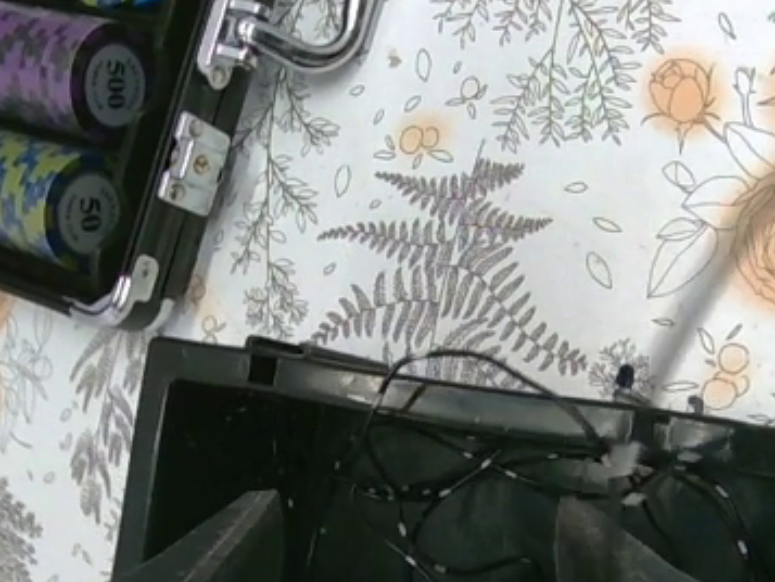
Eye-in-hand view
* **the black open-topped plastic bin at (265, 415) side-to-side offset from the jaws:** 4.3 centimetres to the left
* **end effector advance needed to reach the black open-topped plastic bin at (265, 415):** 6.6 centimetres
